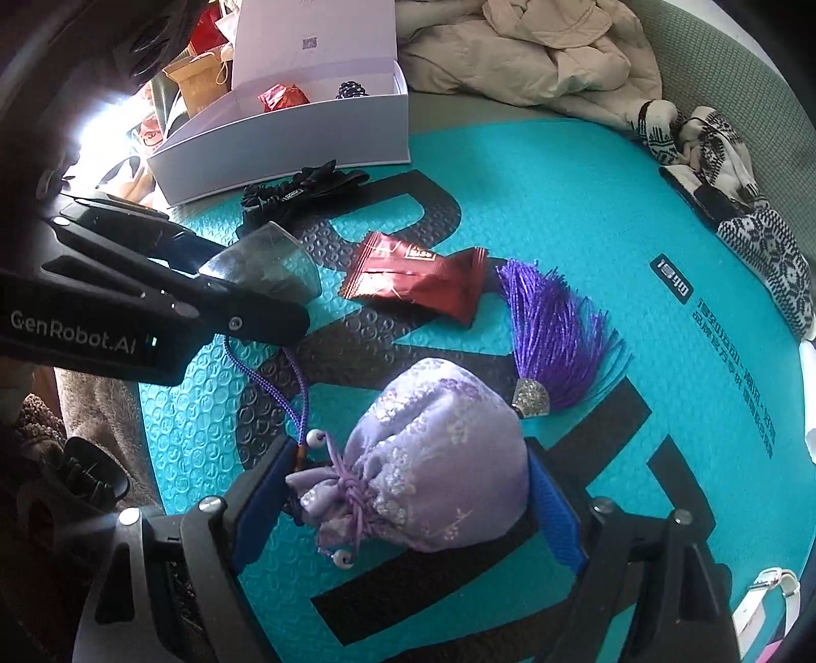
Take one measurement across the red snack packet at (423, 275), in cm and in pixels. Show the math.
Real size ≈ 6.8 cm
Edges: (353, 259), (481, 288)
Apparent size = √((481 − 353)² + (288 − 259)²) = 131 px
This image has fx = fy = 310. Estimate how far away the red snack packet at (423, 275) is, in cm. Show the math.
Depth = focal length × real size ÷ apparent size = 310 × 6.8 ÷ 131 = 16.1 cm
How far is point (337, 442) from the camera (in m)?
0.121
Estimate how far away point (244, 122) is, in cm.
16.1
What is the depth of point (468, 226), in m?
0.180
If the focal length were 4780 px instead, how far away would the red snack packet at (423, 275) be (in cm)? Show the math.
Depth = focal length × real size ÷ apparent size = 4780 × 6.8 ÷ 131 = 248.1 cm
